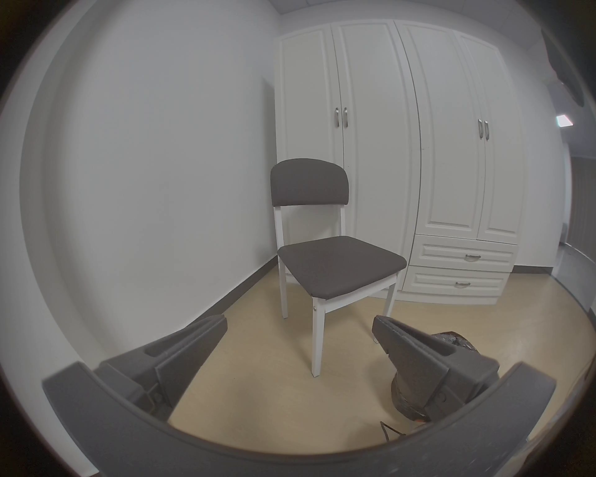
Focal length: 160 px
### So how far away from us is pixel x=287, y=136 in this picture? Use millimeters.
Its depth is about 846 mm.

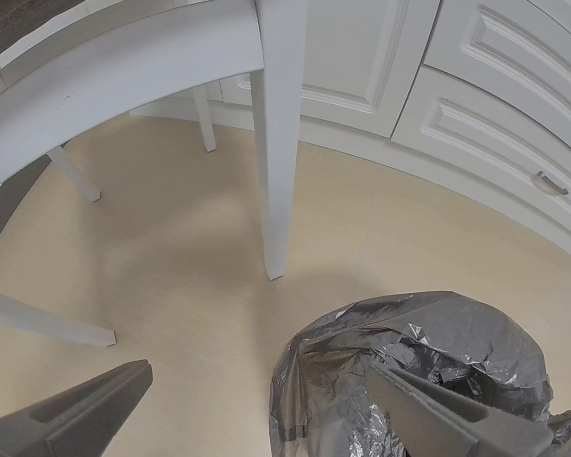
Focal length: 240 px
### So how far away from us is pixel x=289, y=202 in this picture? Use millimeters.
Its depth is about 233 mm.

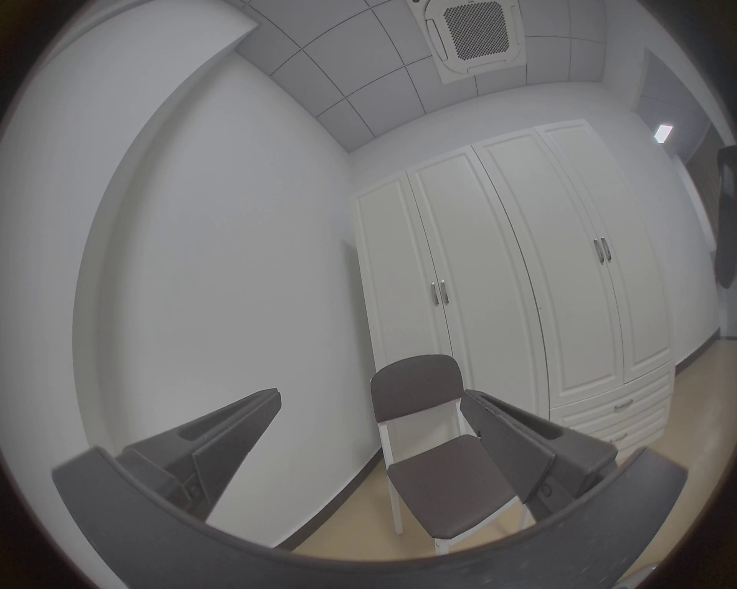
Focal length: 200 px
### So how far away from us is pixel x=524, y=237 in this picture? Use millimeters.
Its depth is about 715 mm.

